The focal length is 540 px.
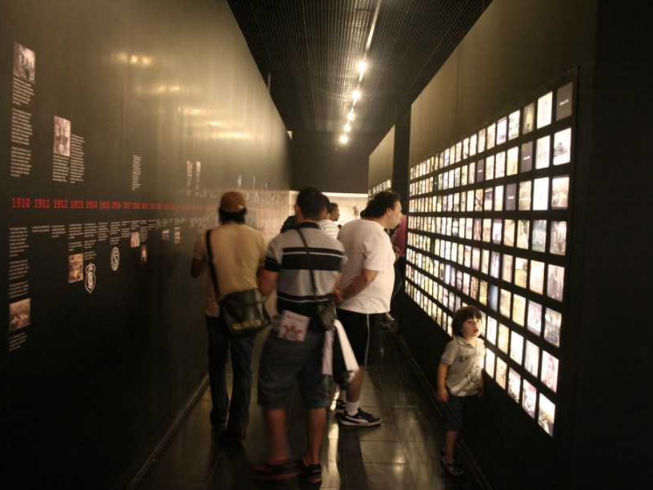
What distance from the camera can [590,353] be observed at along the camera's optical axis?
2.36 m

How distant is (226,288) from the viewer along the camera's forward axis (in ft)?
12.2

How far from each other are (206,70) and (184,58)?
814 mm

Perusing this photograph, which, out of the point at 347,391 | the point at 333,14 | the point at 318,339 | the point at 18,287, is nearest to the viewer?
the point at 18,287

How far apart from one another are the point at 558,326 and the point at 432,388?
9.85 ft

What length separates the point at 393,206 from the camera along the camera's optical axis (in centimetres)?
439

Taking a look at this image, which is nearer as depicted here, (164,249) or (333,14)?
(164,249)

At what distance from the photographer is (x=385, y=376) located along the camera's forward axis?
19.5 feet

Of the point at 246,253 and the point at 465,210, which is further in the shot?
the point at 465,210

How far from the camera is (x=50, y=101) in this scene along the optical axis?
6.85 ft

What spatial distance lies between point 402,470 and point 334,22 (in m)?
6.73

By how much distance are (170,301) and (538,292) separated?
2.57m

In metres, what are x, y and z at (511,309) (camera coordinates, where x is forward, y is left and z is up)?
(3.20, -1.10, -0.38)

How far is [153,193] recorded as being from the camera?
11.4ft

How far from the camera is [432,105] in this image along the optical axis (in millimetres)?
6096

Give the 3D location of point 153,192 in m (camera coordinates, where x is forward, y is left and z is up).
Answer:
(3.48, 1.12, 0.34)

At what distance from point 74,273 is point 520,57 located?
2.77m

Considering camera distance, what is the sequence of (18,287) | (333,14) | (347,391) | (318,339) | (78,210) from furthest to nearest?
(333,14), (347,391), (318,339), (78,210), (18,287)

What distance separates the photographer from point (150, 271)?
11.5 feet

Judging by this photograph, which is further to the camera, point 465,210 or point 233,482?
point 465,210

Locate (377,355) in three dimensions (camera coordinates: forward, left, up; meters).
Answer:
(4.31, -0.41, -0.89)

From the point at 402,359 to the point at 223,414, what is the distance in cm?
300

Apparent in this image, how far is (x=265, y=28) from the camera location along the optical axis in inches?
343
